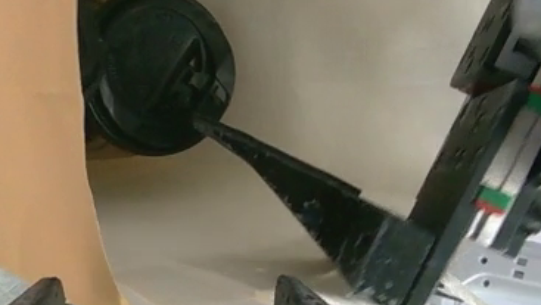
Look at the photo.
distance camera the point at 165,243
24.1 centimetres
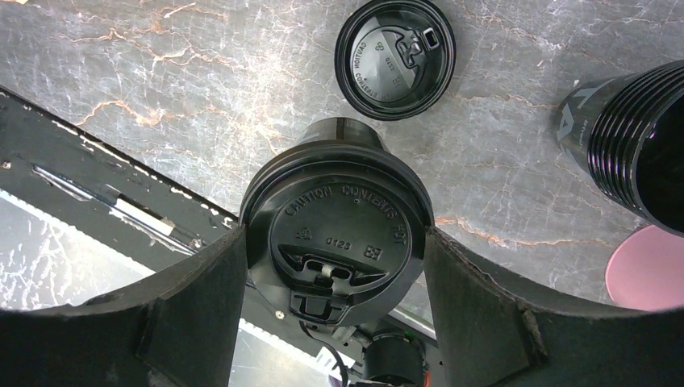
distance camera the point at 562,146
26.6 centimetres
